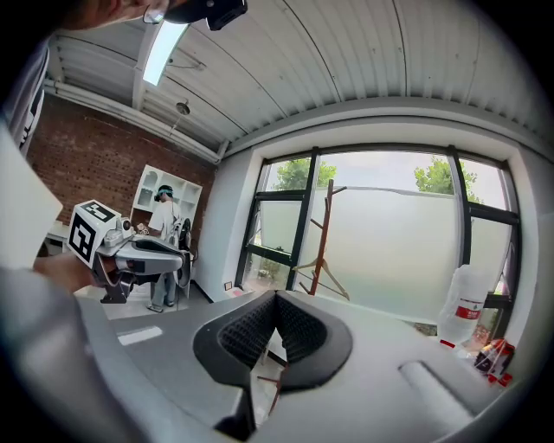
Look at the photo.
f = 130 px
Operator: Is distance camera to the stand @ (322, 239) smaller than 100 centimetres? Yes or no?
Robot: Yes.
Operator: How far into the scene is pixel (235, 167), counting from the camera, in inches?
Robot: About 86.0 inches from the camera.
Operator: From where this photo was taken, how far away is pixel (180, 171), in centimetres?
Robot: 201.4 centimetres.
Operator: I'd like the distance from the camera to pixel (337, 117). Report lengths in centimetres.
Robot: It's roughly 113.2 centimetres from the lens.
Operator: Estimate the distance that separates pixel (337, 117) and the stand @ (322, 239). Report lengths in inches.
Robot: Straight line: 54.3 inches.
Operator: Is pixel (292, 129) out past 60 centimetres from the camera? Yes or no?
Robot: Yes.
